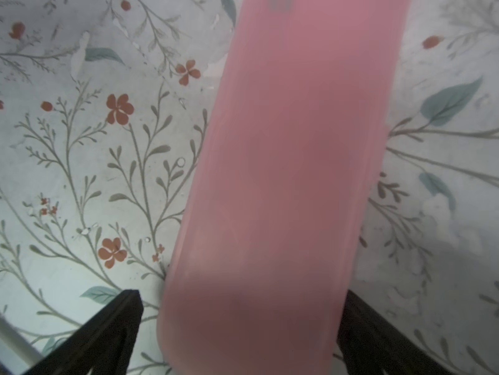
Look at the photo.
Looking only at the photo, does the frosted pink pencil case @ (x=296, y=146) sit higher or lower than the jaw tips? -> Higher.
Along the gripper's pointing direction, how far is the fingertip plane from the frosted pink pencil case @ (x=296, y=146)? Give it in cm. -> 4.6 centimeters.
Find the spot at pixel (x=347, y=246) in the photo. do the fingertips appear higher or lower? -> Lower.
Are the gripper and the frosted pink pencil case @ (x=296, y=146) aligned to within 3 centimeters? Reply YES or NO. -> NO.
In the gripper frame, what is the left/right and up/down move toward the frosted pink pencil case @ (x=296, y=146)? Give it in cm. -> Right 3.1 centimeters / up 5.5 centimeters.
